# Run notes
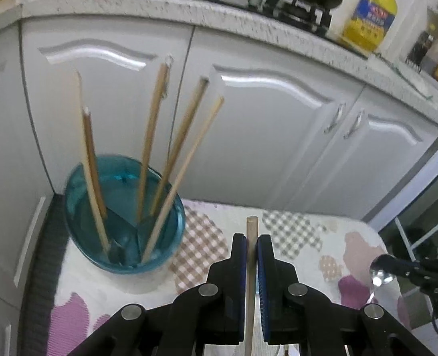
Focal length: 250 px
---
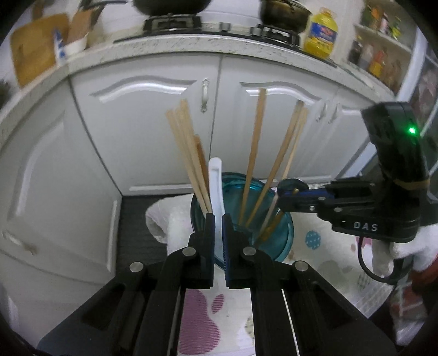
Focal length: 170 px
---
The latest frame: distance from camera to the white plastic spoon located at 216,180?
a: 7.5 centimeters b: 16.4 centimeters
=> b
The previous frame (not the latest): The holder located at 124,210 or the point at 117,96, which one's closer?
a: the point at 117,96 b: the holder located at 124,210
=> b
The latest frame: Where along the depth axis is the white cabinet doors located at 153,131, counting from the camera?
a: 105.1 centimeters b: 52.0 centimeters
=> b
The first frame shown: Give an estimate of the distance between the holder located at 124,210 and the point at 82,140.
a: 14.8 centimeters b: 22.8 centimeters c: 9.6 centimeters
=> c
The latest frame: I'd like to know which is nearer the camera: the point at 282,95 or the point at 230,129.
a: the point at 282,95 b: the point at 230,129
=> a
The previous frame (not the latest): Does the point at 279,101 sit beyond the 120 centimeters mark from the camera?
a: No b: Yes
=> a
